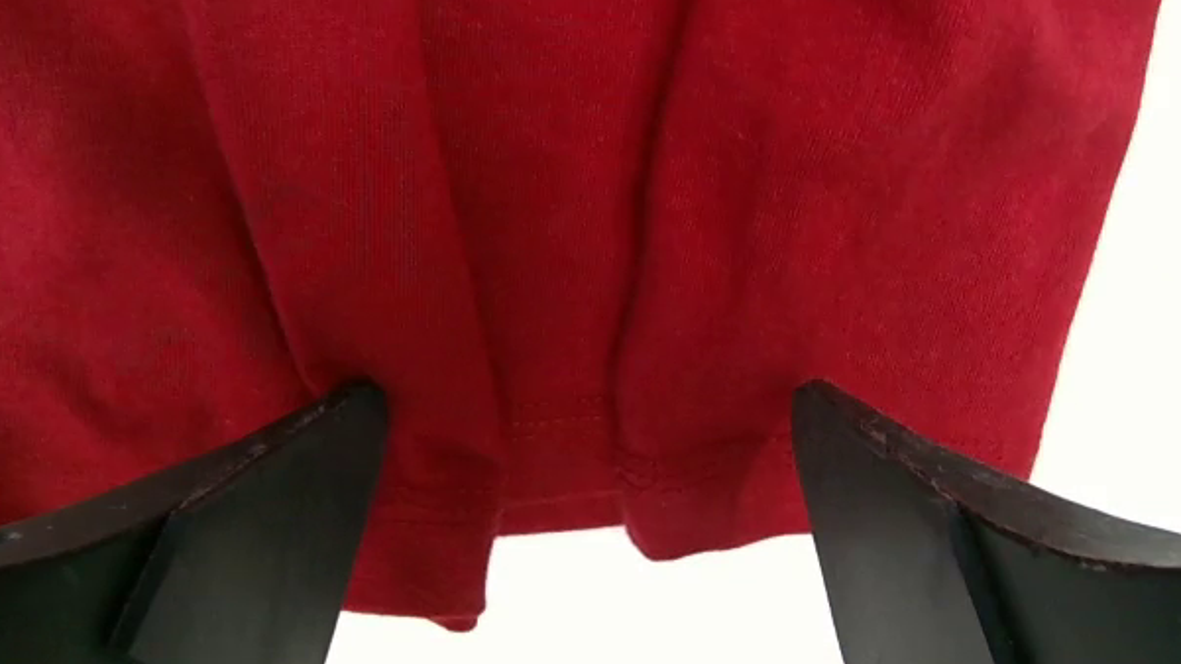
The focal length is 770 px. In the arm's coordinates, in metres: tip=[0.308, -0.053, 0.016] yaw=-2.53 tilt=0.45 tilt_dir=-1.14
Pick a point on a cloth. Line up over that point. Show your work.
Cloth: pixel (588, 138)
Spot straight below the gripper: (578, 388)
Gap right in the picture ≈ 0.003 m
Gap up in the picture ≈ 0.048 m
Picture right, in the arm's axes = (cos(yaw), sin(yaw)) = (cos(-2.53), sin(-2.53)) = (-0.819, -0.574)
Picture up, in the arm's axes = (-sin(yaw), cos(yaw)) = (0.574, -0.819)
Move = gap right · picture right + gap up · picture up = 0.003 · (-0.819, -0.574) + 0.048 · (0.574, -0.819) = (0.025, -0.041) m
New position = tip + move = (0.308, -0.053) + (0.025, -0.041) = (0.333, -0.094) m
Length of the move = √(0.025² + (-0.041)²) = 0.048 m
Already lined up (within 0.02 m)? 0.048 ≥ 0.02, so no
